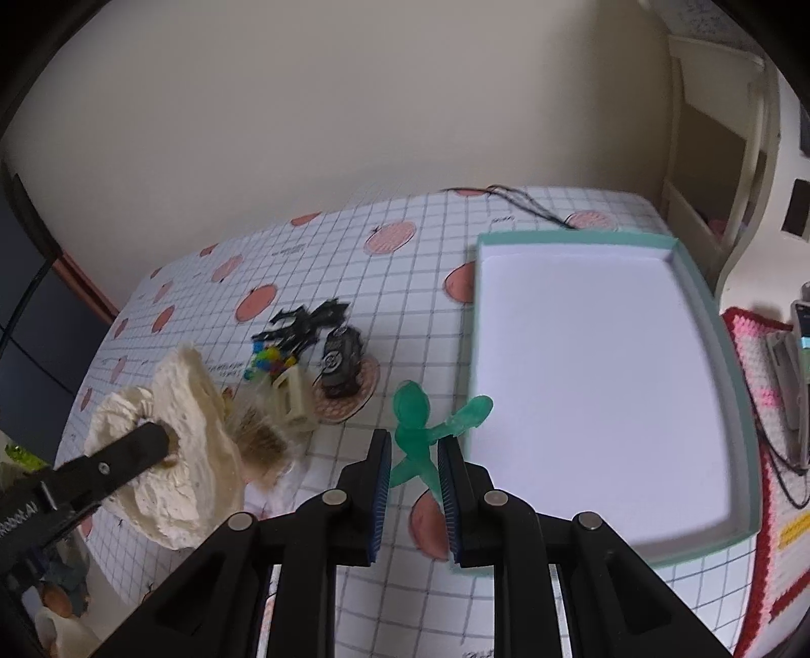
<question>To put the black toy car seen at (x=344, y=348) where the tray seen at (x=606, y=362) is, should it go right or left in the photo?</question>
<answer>right</answer>
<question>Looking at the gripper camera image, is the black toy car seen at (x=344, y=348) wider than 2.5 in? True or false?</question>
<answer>false</answer>
